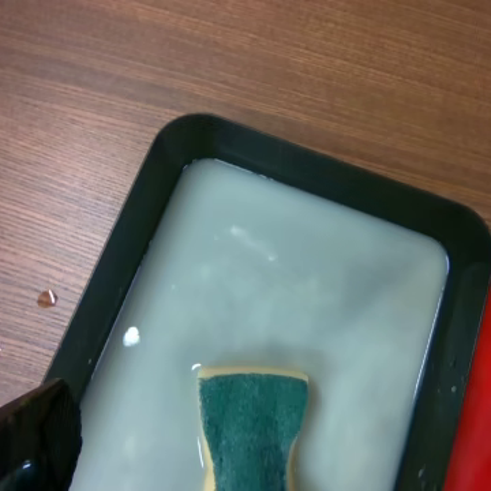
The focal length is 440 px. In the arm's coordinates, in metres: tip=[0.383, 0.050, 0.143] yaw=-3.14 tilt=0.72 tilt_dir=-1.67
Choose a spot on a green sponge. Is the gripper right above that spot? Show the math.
Green sponge: at (253, 397)
Where the gripper would land: (275, 382)
Gap right in the image ≈ -0.011 m
Gap up in the image ≈ -0.007 m
Image right, in the arm's axes = (cos(yaw), sin(yaw)) = (cos(-3.14), sin(-3.14)) = (-1.000, -0.002)
Image up, in the arm's axes = (-sin(yaw), cos(yaw)) = (0.002, -1.000)
Move = gap right × image right + gap up × image up = -0.011 × (-1.000, -0.002) + (-0.007) × (0.002, -1.000) = (0.011, 0.007) m
Goal = tip + move = (0.383, 0.050) + (0.011, 0.007) = (0.394, 0.057) m
Distance to move = √(0.011² + 0.007²) = 0.013 m
Lined up (within 0.02 m)? 0.013 < 0.02, so yes
